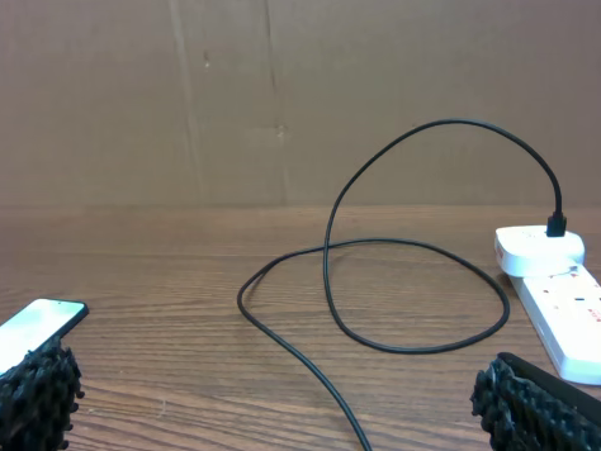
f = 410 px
Operator: how far ahead along the gripper direction is the phone
[m] Answer in JSON.
Robot: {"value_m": 0.273}
Operator: For the next grasp on the phone, shift left or shift right? Answer in JSON.
Robot: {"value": "left"}
